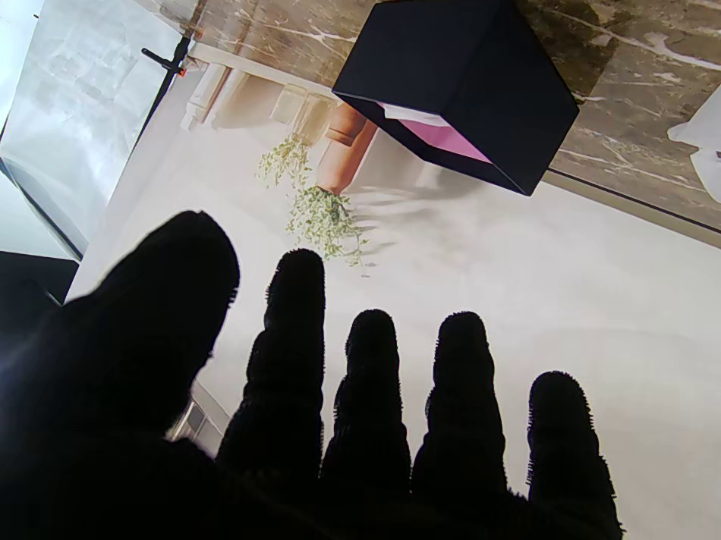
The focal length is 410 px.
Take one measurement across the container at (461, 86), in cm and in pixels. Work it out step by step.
Physical size: about 17.3 cm
Edge pixels: (365, 21), (566, 134)
Size in the image = sqrt((566 - 365)^2 + (134 - 21)^2) = 231 px
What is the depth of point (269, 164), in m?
0.836
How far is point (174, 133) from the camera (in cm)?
102.3
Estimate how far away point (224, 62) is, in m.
0.905
